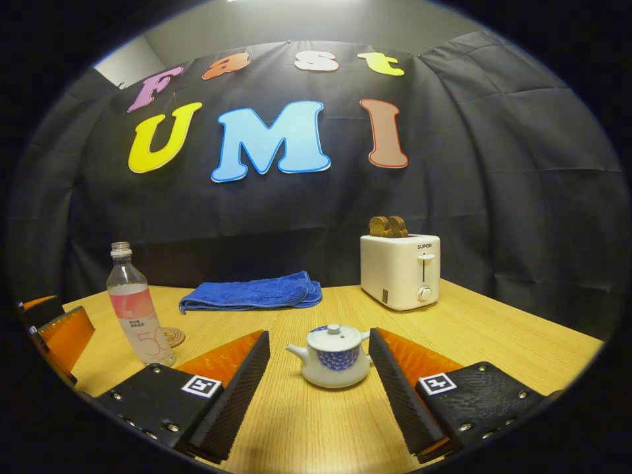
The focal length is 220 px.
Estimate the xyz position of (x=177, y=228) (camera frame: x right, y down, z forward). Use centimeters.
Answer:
(-42.7, -3.2, 55.0)

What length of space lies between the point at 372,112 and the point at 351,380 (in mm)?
799

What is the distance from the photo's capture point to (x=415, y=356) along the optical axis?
0.305 ft

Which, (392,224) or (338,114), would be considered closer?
(392,224)

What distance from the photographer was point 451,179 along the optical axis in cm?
58.3

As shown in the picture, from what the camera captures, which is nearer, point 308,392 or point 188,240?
point 308,392

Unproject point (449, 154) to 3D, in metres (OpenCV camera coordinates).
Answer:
(0.467, -0.334, 0.580)

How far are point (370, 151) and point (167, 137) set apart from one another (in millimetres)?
687

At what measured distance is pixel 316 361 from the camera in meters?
0.179

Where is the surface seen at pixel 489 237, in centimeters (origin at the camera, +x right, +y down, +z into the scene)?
(54.6, -0.1, 49.8)

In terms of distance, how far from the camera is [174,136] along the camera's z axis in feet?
1.671

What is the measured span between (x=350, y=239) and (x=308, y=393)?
477mm

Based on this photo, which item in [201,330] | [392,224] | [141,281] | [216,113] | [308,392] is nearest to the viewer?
[308,392]

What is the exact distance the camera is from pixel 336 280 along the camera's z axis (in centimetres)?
60.7

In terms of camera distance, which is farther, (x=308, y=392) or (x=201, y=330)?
(x=201, y=330)

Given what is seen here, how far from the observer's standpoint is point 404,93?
1.972ft

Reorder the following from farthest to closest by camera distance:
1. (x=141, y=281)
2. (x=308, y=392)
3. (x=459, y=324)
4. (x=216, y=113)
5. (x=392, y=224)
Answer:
1. (x=216, y=113)
2. (x=392, y=224)
3. (x=459, y=324)
4. (x=141, y=281)
5. (x=308, y=392)

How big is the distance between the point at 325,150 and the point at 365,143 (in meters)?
0.133

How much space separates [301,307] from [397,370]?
0.396 meters

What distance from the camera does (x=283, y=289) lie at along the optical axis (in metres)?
0.505

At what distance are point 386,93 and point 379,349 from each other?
888 millimetres

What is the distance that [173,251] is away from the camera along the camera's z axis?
564 millimetres

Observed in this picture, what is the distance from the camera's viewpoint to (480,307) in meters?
0.311
